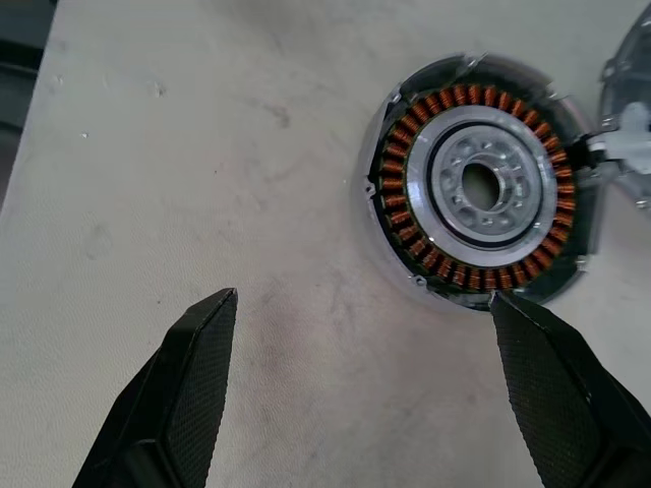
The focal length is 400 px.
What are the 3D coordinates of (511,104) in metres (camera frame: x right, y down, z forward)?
(0.080, -0.058, 0.170)

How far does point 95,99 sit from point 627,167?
0.207m

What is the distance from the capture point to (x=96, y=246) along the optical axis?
0.457 ft

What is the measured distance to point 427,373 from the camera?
153 mm

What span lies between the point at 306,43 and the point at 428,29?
5.8 cm

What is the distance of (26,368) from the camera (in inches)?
5.04

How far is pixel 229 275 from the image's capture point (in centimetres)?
14.8

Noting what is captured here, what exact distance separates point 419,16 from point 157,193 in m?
0.139

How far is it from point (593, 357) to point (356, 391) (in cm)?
9.0

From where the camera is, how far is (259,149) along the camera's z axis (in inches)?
6.22

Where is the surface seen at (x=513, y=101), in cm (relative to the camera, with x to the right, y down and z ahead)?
(8.1, -6.0, 17.1)

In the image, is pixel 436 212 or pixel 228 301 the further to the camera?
pixel 436 212

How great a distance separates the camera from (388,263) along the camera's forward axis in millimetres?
157

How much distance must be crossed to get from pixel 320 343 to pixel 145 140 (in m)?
0.099

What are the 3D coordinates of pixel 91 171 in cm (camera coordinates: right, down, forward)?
(-8.2, -2.5, 14.3)

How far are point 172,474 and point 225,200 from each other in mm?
104

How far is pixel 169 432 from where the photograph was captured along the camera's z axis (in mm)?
62

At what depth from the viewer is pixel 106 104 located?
148mm

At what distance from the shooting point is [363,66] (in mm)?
171

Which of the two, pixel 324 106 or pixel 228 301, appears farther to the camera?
pixel 324 106

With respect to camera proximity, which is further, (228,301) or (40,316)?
(40,316)
